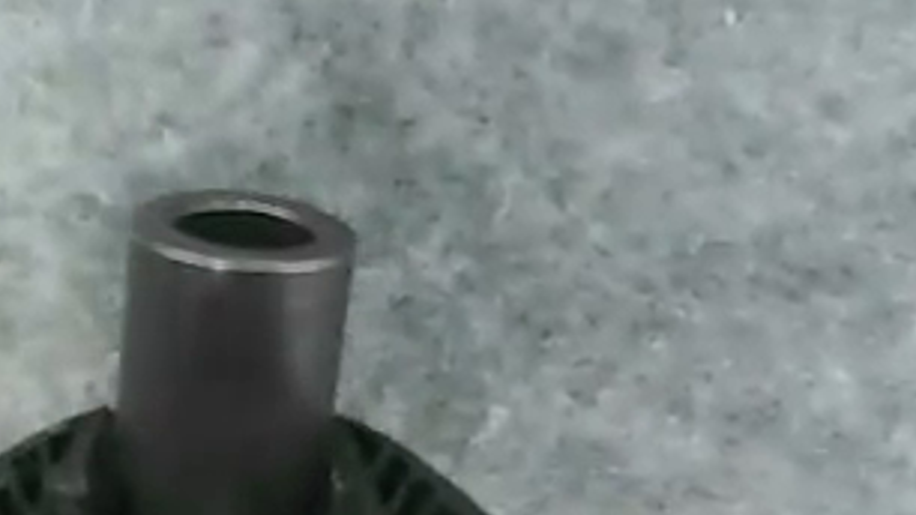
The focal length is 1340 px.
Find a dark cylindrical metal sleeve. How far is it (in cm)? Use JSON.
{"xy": [237, 273], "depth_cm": 11.0}
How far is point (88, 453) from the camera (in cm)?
11.8
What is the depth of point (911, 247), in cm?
14.3
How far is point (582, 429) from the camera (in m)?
0.143
